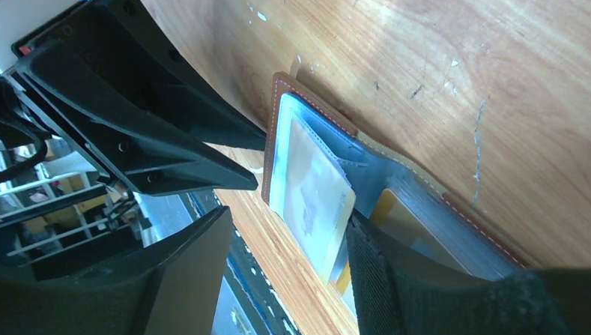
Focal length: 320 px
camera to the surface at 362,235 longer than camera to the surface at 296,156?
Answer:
nope
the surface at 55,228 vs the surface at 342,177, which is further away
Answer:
the surface at 55,228
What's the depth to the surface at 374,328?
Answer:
about 9 cm
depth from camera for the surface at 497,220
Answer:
about 11 cm
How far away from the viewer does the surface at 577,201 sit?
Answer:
about 9 cm
